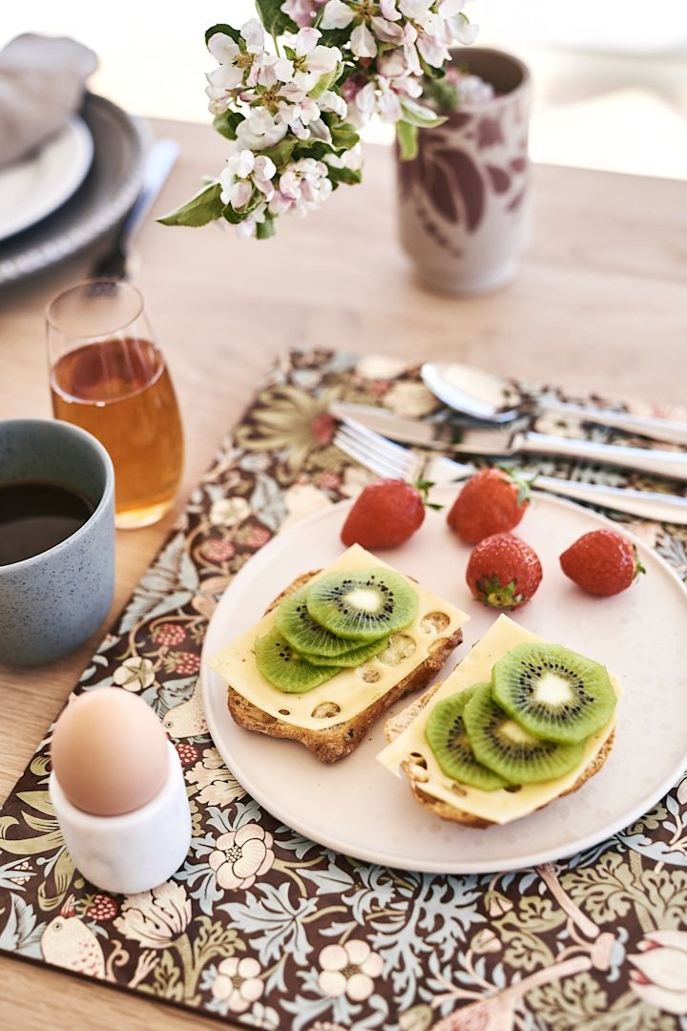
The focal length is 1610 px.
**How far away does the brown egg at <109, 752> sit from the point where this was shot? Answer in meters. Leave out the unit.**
0.550

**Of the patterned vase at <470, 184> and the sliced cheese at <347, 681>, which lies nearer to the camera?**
sliced cheese

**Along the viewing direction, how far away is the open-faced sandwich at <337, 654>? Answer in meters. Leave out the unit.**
0.625

